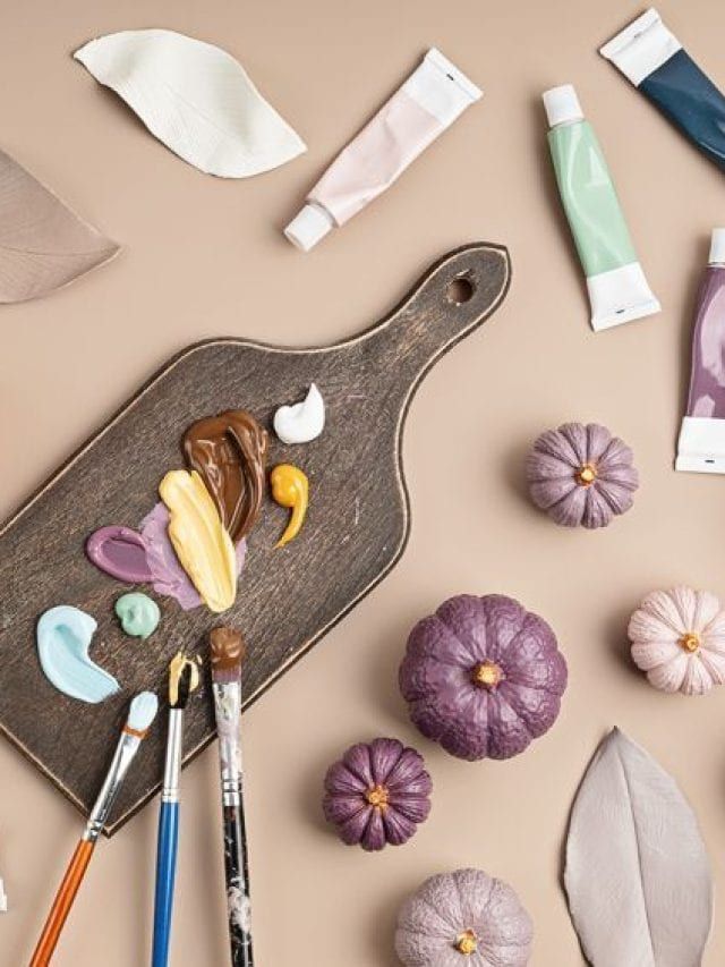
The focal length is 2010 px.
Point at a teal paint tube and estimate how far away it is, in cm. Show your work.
Pixel: (595, 215)
Edge pixels: (556, 88), (627, 320)
Size in pixels = sqrt((627 - 556)^2 + (320 - 88)^2) = 243 px
True size ≈ 9.9 cm
Distance from the camera = focal length * true size / size in pixels = 2010 * 9.9 / 243 = 81.9 cm
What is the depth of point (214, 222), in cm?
82.2
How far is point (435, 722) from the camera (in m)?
0.769
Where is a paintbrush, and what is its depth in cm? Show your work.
Pixel: (232, 787)
Edge pixels: (223, 628), (241, 966)
Size in pixels = sqrt((241 - 223)^2 + (966 - 628)^2) = 338 px
True size ≈ 13.1 cm
Distance from the camera = focal length * true size / size in pixels = 2010 * 13.1 / 338 = 77.9 cm
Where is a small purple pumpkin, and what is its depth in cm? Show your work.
Pixel: (483, 677)
Edge pixels: (434, 615), (531, 738)
Size in pixels = sqrt((531 - 434)^2 + (738 - 615)^2) = 157 px
True size ≈ 6.0 cm
Distance from the camera = focal length * true size / size in pixels = 2010 * 6.0 / 157 = 76.8 cm
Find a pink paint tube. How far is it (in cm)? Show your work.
Pixel: (384, 147)
Edge pixels: (293, 243), (459, 70)
Size in pixels = sqrt((459 - 293)^2 + (243 - 70)^2) = 240 px
True size ≈ 9.8 cm
Distance from the camera = focal length * true size / size in pixels = 2010 * 9.8 / 240 = 82.1 cm
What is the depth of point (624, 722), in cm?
81.6
